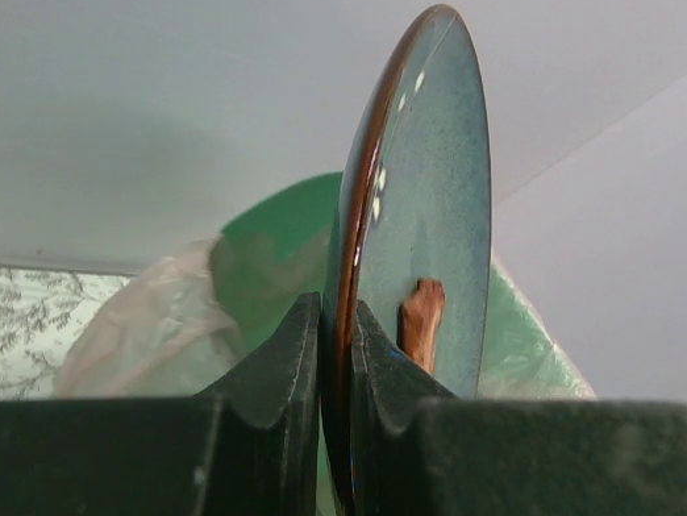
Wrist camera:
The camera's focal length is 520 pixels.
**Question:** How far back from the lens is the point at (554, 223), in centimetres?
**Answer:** approx. 56.0 cm

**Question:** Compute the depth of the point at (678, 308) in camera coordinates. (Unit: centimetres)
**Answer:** approx. 46.7 cm

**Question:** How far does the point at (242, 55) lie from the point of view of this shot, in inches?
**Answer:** approx. 11.5 in

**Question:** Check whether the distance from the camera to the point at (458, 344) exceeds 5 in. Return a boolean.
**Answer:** true

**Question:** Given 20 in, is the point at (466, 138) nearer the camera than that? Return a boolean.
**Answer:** true

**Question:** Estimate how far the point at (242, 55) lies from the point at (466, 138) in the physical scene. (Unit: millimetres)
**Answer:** approx. 143 mm

